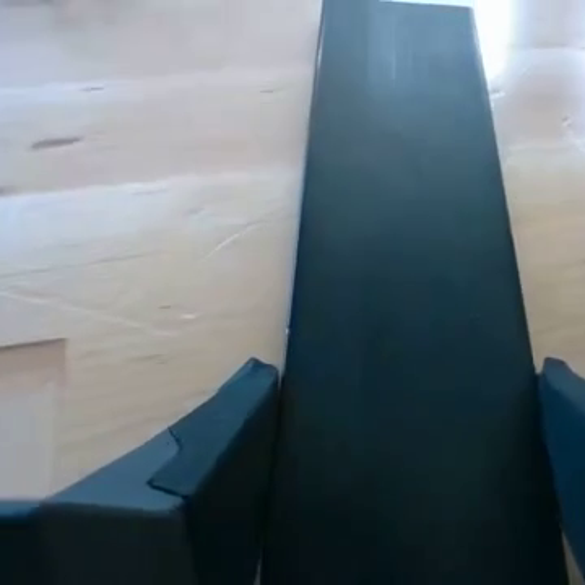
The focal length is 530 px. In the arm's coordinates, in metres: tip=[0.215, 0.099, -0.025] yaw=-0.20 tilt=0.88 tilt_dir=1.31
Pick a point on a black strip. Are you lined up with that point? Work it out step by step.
Black strip: at (413, 502)
Spot straight below the gripper: (403, 389)
Gap right in the image ≈ -0.001 m
Gap up in the image ≈ -0.025 m
Image right, in the arm's axes = (cos(yaw), sin(yaw)) = (cos(-0.20), sin(-0.20)) = (0.980, -0.199)
Image up, in the arm's axes = (-sin(yaw), cos(yaw)) = (0.199, 0.980)
Move = gap right · image right + gap up · image up = -0.001 · (0.980, -0.199) + (-0.025) · (0.199, 0.980) = (-0.006, -0.024) m
New position = tip + move = (0.215, 0.099) + (-0.006, -0.024) = (0.209, 0.075) m
Distance to move = √((-0.006)² + (-0.024)²) = 0.025 m
Lined up (within 0.02 m)? 0.025 ≥ 0.02, so no
